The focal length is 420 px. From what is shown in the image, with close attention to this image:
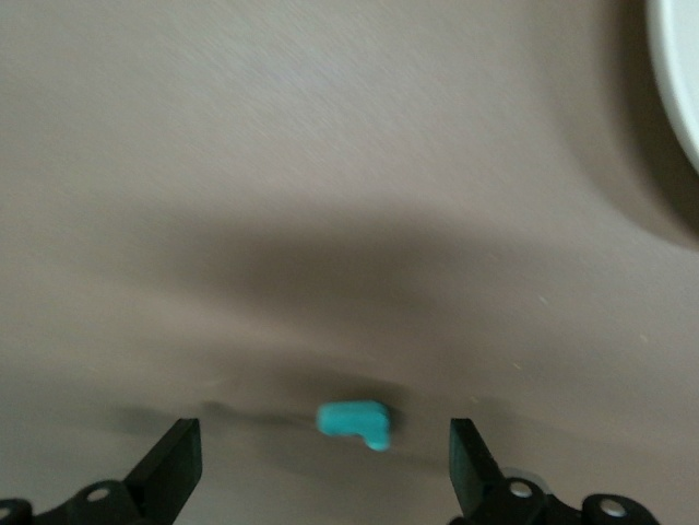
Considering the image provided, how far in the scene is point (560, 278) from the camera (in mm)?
155

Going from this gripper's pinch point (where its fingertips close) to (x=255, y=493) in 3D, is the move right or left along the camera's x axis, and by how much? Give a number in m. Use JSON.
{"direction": "left", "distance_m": 0.030}

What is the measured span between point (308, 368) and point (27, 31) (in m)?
0.14

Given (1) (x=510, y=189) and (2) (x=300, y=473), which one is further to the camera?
(2) (x=300, y=473)

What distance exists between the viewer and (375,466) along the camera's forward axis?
17.0cm

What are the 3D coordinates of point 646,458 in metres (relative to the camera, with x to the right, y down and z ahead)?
(0.121, 0.079, 0.173)

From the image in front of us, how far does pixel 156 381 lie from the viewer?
0.16 meters

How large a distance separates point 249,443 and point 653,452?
16.4cm

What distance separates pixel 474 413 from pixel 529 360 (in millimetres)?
30

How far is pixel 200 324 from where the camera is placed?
15.5cm

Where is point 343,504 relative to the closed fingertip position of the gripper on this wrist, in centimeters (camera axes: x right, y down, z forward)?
(0.6, 3.6, 1.0)

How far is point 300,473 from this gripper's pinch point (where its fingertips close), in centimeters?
2.4

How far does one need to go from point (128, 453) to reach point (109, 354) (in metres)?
0.04

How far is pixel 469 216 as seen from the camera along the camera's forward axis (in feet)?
0.49

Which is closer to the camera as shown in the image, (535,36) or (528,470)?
(535,36)

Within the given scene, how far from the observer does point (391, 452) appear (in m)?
0.17

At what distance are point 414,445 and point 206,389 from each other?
0.276ft

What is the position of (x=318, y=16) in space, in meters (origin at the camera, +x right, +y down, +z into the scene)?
(-0.011, -0.079, 0.133)

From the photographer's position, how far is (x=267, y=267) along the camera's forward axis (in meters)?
0.15

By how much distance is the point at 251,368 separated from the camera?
0.523ft

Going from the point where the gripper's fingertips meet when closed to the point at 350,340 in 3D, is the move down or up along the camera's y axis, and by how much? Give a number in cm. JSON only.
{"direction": "up", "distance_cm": 3.5}

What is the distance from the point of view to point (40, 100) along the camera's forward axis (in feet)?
0.45

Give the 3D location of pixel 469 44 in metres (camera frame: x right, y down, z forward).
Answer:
(0.038, -0.072, 0.136)

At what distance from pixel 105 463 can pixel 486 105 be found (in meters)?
0.20
